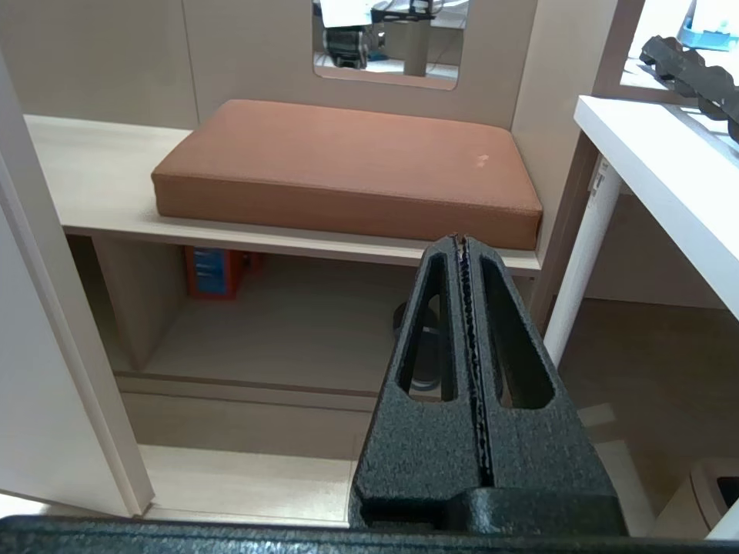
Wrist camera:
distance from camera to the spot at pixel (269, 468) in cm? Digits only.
98.0
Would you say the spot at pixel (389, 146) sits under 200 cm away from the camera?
Yes.
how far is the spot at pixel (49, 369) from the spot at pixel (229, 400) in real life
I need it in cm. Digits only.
45.7
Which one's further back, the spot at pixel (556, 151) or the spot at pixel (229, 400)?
spot at pixel (229, 400)
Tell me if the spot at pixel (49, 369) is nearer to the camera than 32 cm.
No.
